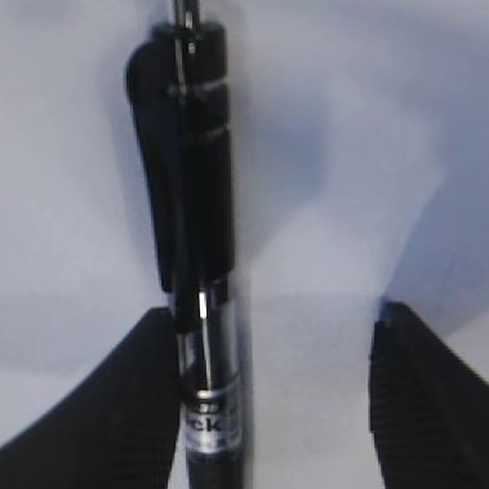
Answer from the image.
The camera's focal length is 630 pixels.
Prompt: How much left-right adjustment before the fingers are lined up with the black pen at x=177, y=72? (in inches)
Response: 0.5 in to the left, roughly.

